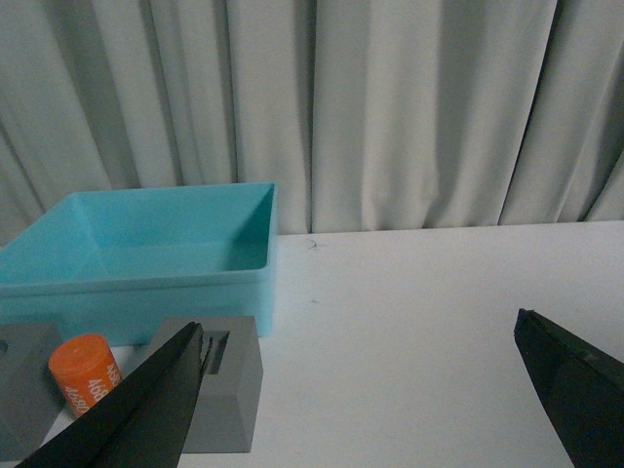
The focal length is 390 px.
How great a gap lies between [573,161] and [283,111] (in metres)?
0.446

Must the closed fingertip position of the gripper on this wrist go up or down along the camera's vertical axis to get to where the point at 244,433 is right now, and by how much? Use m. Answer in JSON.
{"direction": "down", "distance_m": 0.141}

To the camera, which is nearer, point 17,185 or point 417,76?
point 417,76

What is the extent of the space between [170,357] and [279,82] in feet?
1.635

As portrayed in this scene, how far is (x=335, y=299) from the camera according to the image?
0.514m

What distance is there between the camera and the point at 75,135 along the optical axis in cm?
55.7

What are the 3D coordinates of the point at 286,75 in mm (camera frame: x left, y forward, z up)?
(36, 522, 220)

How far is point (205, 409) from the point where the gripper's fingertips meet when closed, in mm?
251

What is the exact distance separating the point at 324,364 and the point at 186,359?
0.350 metres

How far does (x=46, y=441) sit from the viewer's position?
358 millimetres

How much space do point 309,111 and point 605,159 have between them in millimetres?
472

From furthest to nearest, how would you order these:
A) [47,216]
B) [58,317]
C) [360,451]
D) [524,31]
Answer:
1. [47,216]
2. [524,31]
3. [58,317]
4. [360,451]

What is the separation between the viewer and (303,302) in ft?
1.678

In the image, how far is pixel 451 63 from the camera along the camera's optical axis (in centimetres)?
52.8

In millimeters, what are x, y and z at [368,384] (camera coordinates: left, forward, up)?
(-57, 398, -150)

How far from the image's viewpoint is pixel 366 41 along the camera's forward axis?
486 mm

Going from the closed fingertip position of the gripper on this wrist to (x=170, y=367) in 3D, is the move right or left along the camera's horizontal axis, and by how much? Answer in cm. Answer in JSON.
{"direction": "left", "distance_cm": 3.9}

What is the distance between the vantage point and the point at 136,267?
59.0cm

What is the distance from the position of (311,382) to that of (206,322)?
12.8 centimetres

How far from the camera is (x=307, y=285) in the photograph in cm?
54.1

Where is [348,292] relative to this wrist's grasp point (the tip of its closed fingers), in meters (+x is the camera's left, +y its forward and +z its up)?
(-0.041, 0.426, -0.050)

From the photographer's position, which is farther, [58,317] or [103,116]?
[103,116]

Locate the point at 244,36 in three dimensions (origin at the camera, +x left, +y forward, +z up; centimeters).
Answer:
(8.6, 48.4, 25.4)

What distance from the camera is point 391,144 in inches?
23.16

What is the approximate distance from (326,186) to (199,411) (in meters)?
0.387

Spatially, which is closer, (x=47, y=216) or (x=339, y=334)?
(x=339, y=334)

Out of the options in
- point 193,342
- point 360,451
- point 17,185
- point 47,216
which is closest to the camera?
point 193,342
